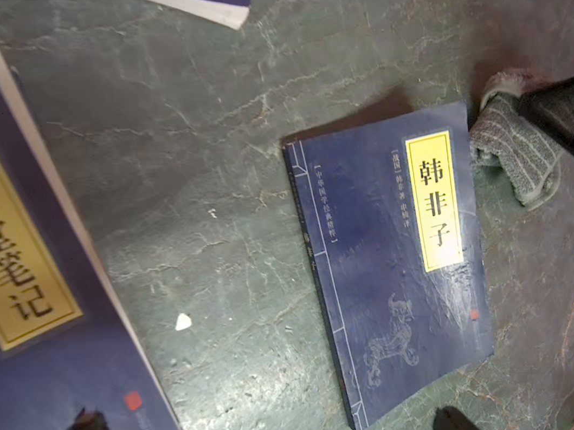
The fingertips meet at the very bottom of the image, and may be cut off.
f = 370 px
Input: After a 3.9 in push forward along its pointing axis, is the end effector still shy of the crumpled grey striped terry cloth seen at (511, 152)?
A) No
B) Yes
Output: B) Yes
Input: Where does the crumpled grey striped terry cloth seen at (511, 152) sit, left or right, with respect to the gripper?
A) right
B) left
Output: A) right
